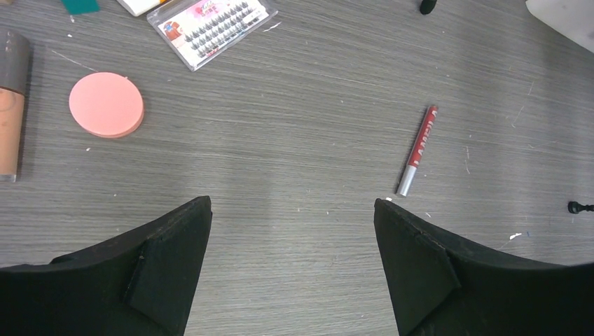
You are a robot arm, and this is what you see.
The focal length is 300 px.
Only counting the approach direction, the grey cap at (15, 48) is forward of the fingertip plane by 13.7 cm.
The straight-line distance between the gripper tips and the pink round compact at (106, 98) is 20.6 cm.
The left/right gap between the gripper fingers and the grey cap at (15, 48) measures 21.3 cm left.
